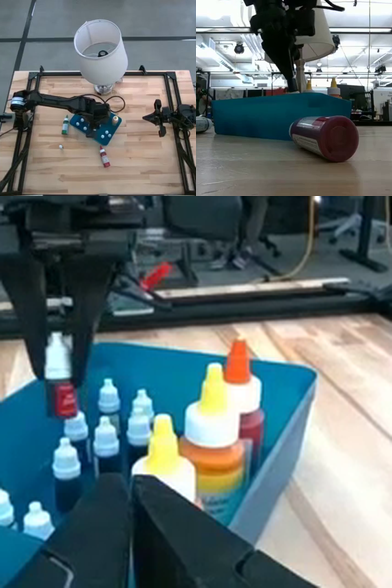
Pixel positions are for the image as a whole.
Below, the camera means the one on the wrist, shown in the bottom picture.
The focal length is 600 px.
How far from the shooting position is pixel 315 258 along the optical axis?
3.948 m

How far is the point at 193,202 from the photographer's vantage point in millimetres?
298

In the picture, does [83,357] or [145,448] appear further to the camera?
[145,448]

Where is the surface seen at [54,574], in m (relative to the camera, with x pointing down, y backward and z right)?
(0.021, -0.066, -0.016)

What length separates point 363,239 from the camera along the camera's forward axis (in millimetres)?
3852

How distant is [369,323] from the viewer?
764mm

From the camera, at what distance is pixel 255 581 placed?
0.229ft

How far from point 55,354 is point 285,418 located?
17.9 centimetres

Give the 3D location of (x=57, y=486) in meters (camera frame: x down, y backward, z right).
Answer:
(0.061, -0.378, -0.090)

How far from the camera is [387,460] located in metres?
0.463

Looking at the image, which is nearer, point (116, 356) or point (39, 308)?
point (39, 308)

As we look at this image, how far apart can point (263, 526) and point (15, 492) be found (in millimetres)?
165

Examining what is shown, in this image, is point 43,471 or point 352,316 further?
point 352,316

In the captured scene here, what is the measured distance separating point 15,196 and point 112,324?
0.474 meters

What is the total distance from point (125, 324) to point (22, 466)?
1.118 feet

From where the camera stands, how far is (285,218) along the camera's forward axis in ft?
12.866

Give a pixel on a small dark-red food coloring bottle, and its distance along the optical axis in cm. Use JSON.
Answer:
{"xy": [59, 378], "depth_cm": 31.8}

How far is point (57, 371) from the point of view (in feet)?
1.042
